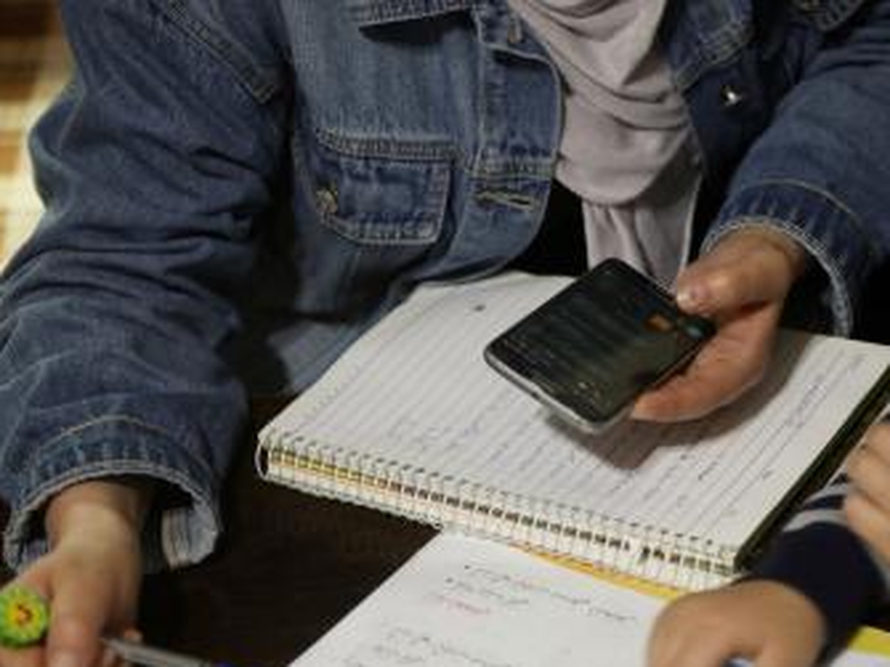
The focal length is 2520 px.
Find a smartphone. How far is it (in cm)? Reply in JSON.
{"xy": [599, 346], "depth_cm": 126.5}
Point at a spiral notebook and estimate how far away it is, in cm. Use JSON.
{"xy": [561, 471], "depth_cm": 125.6}
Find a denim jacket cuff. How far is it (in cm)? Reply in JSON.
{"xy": [118, 458], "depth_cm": 125.5}
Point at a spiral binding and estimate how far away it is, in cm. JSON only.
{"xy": [495, 514], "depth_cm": 124.2}
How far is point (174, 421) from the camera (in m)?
1.283
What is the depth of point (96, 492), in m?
1.247
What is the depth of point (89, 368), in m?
1.283
